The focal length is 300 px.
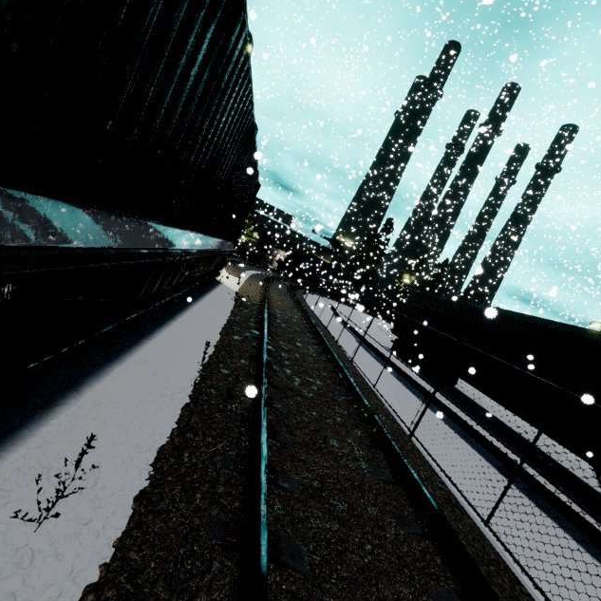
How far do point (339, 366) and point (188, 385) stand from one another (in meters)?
4.47

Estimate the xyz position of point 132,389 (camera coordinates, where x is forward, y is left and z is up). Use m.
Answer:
(3.21, 1.77, -0.95)

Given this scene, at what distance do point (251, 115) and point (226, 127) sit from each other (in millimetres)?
1502

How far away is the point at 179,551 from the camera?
194 cm

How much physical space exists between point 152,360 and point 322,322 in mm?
12571

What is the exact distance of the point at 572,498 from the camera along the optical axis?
3.31 metres

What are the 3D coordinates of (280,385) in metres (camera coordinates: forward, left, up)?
(5.16, 0.34, -1.44)

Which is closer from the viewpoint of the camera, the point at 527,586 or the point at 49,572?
the point at 49,572

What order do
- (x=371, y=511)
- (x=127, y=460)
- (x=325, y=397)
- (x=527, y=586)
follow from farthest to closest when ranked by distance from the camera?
(x=325, y=397) > (x=527, y=586) > (x=371, y=511) > (x=127, y=460)

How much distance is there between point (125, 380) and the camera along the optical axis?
329 centimetres

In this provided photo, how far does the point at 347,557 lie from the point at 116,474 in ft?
6.37

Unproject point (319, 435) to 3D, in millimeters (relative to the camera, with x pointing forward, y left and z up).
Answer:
(4170, -263, -1859)

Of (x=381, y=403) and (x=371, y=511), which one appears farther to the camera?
(x=381, y=403)

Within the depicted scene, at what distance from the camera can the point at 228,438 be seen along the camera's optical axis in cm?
318

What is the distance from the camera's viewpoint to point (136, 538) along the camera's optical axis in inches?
76.1

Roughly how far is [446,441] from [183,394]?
7.19 metres

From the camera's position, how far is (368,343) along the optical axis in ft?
52.9

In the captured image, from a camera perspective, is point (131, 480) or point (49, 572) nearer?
point (49, 572)

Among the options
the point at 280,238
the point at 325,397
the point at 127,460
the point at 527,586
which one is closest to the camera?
the point at 127,460

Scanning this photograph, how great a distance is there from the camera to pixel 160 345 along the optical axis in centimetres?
443

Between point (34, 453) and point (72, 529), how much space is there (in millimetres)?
596

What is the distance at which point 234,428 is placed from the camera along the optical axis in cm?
338

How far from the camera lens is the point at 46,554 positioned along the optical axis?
162cm
